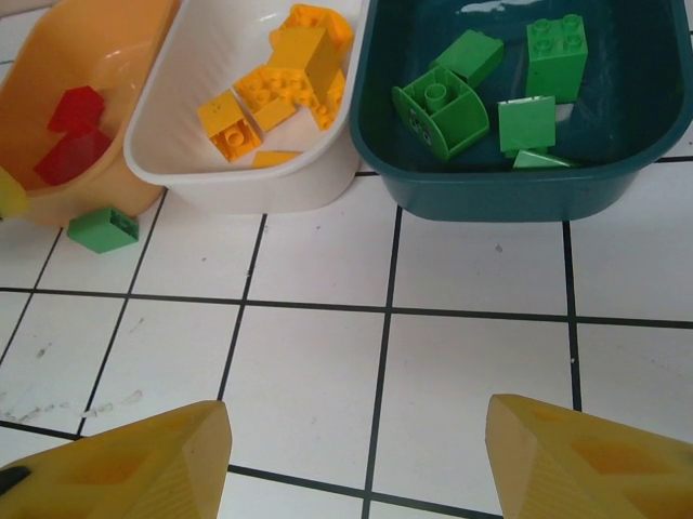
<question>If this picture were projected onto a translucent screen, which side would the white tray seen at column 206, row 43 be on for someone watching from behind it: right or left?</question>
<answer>right</answer>
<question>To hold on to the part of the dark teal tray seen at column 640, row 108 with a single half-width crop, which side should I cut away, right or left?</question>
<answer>left</answer>
